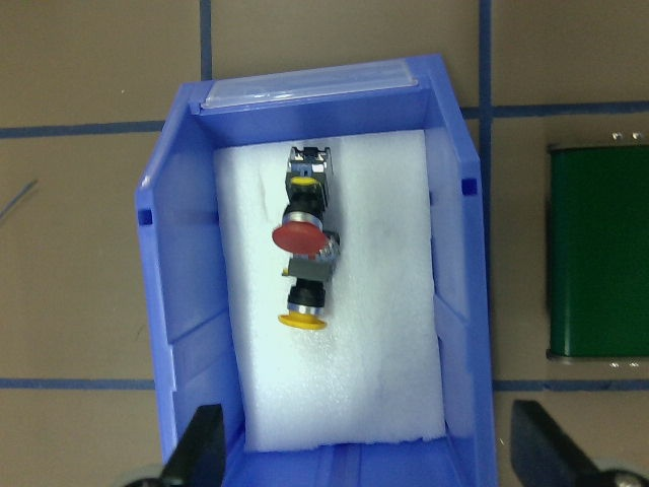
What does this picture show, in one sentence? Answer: A blue bin with a white padded bottom sits on a tan tiled surface, holding push-button switches with a red cap and a yellow cap, with part of a green object to the right.
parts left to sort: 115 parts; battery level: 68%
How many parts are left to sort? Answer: There are 115 parts left to sort.
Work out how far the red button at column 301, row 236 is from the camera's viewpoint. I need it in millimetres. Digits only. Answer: 385
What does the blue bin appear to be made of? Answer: The blue bin appears to be made of plastic.
